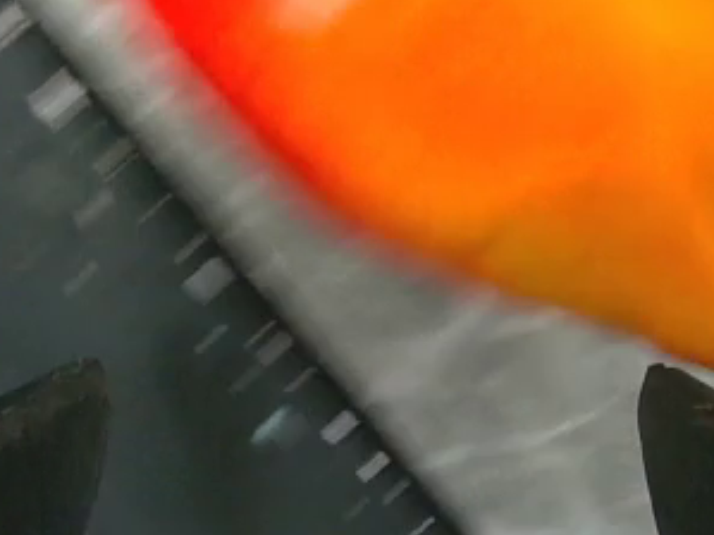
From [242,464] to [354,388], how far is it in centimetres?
2.7

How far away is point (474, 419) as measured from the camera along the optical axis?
0.580 feet

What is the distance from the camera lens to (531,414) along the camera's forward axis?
6.94 inches

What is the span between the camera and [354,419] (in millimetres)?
177

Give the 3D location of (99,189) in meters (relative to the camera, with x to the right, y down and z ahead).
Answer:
(-0.043, -0.013, 0.159)

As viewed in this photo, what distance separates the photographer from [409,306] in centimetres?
16.8

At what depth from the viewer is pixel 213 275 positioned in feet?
0.543

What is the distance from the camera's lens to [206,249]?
16.4cm

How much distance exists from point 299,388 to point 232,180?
0.041 meters

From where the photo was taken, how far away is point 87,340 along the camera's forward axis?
17.0cm

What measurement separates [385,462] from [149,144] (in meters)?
0.074

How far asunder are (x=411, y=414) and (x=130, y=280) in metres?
0.057

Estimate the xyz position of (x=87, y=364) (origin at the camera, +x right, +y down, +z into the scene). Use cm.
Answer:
(-4.7, 1.7, 16.8)

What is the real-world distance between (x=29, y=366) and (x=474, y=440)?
0.083 metres

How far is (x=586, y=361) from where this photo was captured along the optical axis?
17.1cm

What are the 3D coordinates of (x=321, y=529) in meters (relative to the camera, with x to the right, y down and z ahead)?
(-0.007, 0.052, 0.186)

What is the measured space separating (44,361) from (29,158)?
38 mm

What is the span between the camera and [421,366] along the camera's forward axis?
0.172 metres
